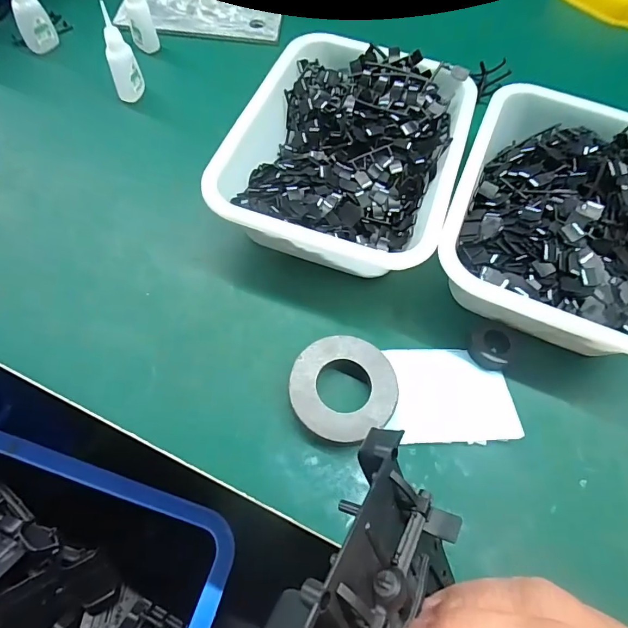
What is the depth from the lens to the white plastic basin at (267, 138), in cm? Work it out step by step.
Edges: (215, 151), (443, 226)
True span parallel to the image plane ≈ 21.7 cm
Span in the image = √((443 − 215)² + (226 − 151)²) = 240 px
Focal length ≈ 420 px
Distance = focal length × true span ÷ span in the image = 420 × 21.7 ÷ 240 = 38.0 cm
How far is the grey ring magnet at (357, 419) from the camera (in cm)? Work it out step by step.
Edges: (288, 389), (398, 389)
True span parallel to the image plane ≈ 8.0 cm
Span in the image = 398 − 288 = 110 px
Distance = focal length × true span ÷ span in the image = 420 × 8.0 ÷ 110 = 30.5 cm
